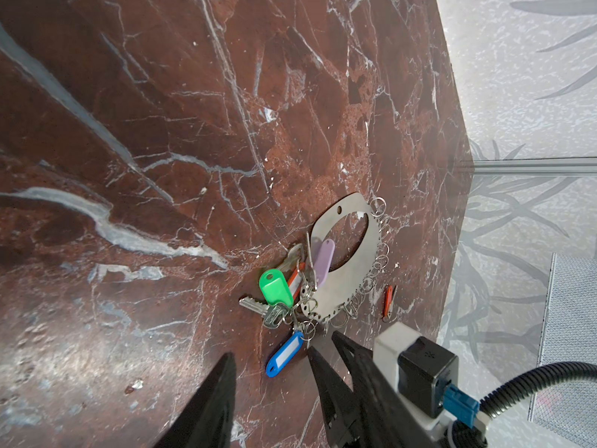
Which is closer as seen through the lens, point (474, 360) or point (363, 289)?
point (363, 289)

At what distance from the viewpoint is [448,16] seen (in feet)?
1.534

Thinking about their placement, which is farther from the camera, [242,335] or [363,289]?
[363,289]

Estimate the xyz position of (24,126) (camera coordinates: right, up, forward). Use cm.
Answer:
(-11.9, 4.0, 10.7)

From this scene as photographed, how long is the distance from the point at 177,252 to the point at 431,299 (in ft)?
2.026

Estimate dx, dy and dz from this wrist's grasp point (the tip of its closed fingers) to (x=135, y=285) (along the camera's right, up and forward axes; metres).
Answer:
(-0.094, 0.017, 0.052)

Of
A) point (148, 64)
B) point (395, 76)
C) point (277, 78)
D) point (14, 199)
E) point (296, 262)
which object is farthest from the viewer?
point (395, 76)

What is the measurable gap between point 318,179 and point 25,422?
24.2 cm

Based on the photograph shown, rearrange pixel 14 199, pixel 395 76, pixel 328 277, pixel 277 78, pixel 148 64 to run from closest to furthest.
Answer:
pixel 14 199, pixel 148 64, pixel 277 78, pixel 328 277, pixel 395 76

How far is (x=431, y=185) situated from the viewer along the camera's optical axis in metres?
0.506

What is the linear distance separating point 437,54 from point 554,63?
0.819ft

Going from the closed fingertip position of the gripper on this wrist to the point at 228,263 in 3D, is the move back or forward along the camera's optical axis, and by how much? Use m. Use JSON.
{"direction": "forward", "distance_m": 0.096}

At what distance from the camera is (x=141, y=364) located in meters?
0.154

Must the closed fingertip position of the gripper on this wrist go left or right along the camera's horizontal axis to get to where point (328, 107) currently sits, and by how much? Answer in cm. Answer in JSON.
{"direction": "right", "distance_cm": 3.2}

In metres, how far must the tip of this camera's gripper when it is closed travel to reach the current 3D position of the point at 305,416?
0.248

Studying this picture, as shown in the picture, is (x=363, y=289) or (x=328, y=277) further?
(x=363, y=289)

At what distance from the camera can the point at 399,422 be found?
6.3 cm

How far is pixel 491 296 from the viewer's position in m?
0.711

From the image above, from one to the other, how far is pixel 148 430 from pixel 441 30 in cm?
62.7

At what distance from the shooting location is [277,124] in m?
0.208

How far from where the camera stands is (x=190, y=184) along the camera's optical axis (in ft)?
0.532

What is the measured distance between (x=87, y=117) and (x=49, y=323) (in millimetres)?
96

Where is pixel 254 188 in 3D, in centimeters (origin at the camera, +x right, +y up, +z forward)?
(-3.5, 2.6, 19.9)

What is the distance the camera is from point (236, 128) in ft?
0.594

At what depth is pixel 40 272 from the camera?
0.383ft

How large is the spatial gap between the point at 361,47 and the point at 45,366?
0.353 meters

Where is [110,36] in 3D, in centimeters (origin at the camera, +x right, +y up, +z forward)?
(-9.5, 8.8, 12.4)
